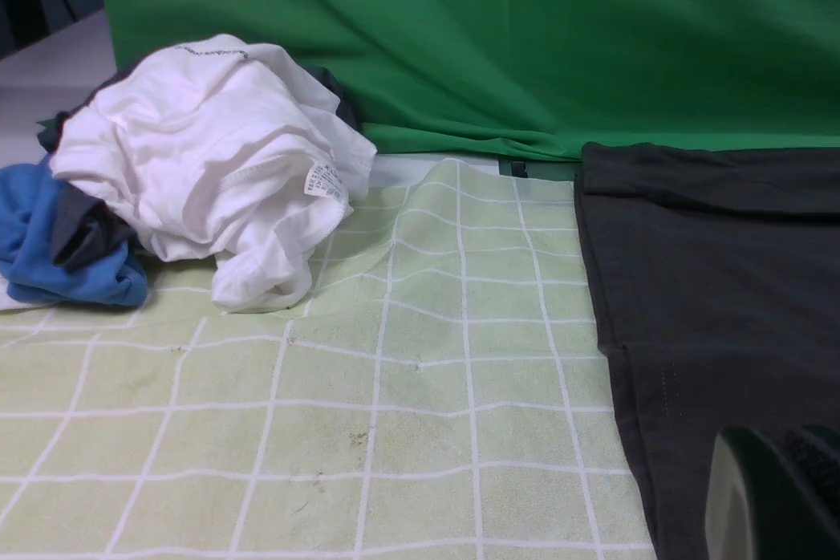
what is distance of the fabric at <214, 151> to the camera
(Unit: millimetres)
I'd say 419mm.

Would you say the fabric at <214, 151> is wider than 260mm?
No.

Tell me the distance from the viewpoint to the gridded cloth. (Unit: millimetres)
Depth: 334mm.

